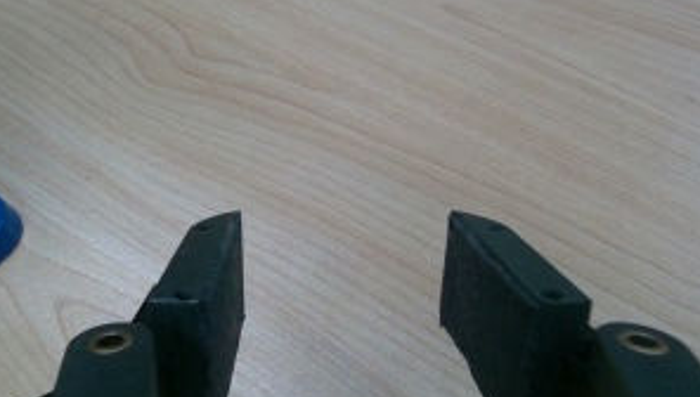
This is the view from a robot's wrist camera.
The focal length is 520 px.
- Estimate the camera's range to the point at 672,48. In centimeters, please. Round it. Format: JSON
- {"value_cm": 26}
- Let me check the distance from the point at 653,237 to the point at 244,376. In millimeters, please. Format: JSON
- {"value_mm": 145}
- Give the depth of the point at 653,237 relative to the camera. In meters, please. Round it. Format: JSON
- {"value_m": 0.19}
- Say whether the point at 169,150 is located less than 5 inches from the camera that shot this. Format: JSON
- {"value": false}
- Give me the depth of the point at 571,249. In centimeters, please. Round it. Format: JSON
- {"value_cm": 18}
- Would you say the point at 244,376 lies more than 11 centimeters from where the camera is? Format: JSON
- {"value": true}
